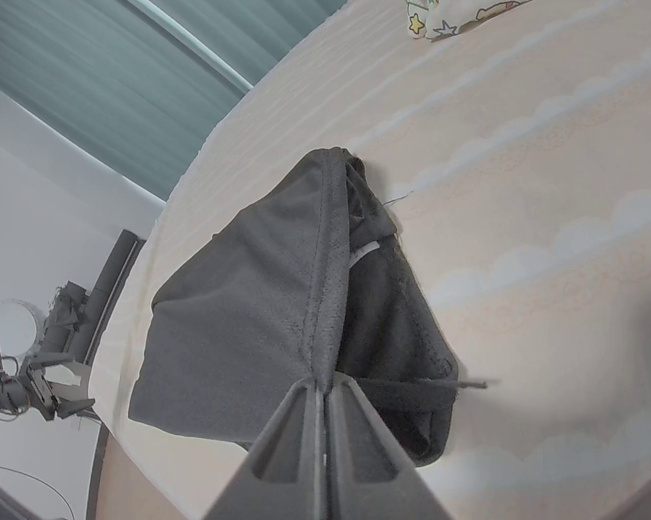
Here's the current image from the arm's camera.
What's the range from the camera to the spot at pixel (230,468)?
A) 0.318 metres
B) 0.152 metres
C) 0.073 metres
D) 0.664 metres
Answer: B) 0.152 metres
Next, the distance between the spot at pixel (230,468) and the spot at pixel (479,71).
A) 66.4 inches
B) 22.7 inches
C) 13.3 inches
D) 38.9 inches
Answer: C) 13.3 inches
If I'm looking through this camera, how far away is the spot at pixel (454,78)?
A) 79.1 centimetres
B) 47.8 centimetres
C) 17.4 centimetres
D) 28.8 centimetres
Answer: C) 17.4 centimetres
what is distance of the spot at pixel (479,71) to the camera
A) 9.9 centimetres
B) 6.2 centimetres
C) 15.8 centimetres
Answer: C) 15.8 centimetres
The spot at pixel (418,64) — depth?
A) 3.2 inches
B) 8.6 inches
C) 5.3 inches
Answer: B) 8.6 inches
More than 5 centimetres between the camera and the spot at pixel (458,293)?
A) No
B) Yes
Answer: B) Yes
